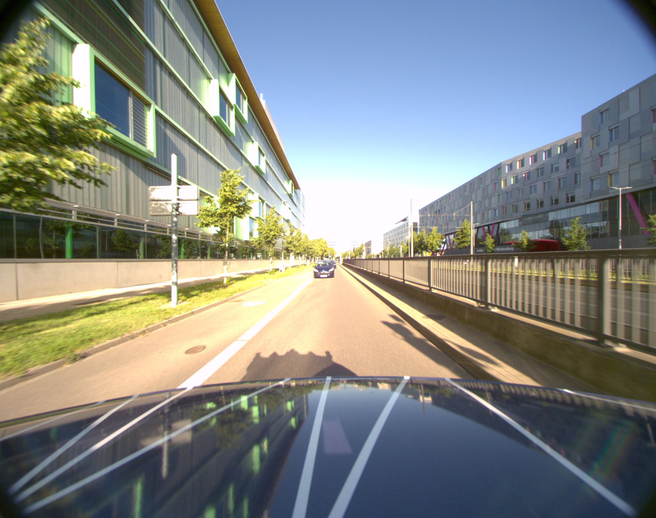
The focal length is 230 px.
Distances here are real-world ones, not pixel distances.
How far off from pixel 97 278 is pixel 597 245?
2569 inches

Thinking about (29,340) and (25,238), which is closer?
(29,340)

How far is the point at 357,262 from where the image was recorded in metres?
26.6

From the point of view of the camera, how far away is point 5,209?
13.2 feet

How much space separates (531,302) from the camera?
1224 centimetres

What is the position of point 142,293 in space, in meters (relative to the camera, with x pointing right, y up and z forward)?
(-8.80, -1.50, 10.86)

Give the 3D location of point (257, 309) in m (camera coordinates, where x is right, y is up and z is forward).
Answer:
(-2.53, -1.68, 8.11)

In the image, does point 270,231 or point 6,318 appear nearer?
point 6,318

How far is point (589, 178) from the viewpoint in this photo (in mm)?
41551

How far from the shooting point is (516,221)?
59985 millimetres

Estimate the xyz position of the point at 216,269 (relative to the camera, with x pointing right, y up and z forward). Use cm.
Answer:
(-1071, -73, 2191)

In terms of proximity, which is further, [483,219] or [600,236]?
[483,219]

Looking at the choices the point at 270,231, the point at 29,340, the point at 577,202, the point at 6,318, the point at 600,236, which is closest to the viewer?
the point at 29,340

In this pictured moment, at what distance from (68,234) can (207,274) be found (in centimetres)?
863

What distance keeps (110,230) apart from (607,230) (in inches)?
2585

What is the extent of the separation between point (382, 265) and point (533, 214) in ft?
208

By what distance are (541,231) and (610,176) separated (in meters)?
18.3

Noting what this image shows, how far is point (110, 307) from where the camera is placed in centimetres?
785

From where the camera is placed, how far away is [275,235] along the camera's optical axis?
21.8 metres

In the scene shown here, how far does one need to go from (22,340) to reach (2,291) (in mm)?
5408

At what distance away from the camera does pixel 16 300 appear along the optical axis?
8.09 m

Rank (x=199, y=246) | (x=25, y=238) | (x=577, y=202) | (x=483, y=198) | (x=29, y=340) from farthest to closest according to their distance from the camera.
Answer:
(x=483, y=198), (x=577, y=202), (x=199, y=246), (x=25, y=238), (x=29, y=340)

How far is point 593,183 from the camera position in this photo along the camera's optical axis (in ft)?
135
